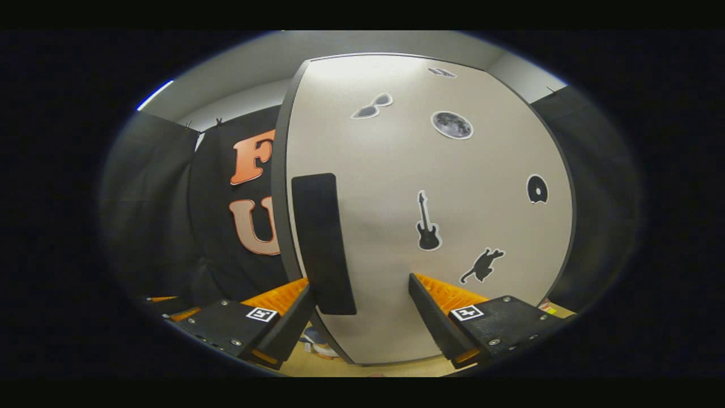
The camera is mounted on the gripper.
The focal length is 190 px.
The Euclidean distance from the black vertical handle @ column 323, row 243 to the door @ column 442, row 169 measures 127 mm.
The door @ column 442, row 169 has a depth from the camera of 154 mm.
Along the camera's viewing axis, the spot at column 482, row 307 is 66 mm out.
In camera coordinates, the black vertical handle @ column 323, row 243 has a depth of 114 mm.
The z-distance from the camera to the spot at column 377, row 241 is 152 mm.
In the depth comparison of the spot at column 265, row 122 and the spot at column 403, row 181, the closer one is the spot at column 403, row 181.
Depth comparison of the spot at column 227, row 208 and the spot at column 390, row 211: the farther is the spot at column 227, row 208.
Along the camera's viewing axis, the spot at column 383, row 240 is 152 mm out.
